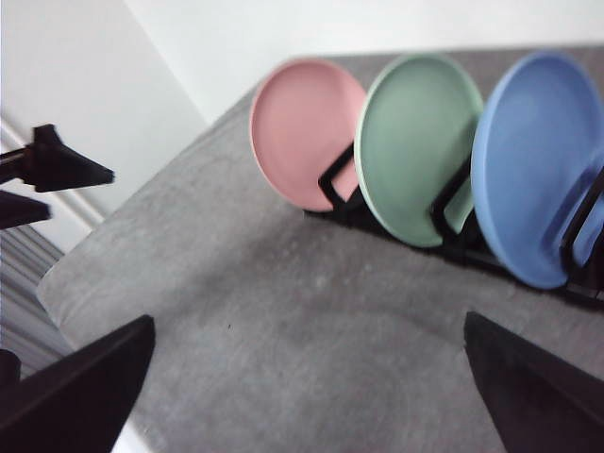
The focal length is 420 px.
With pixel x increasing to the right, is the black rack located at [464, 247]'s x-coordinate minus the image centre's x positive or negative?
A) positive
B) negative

A

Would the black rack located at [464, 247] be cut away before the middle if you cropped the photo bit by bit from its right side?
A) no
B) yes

B

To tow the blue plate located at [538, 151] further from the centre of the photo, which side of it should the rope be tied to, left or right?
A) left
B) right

B

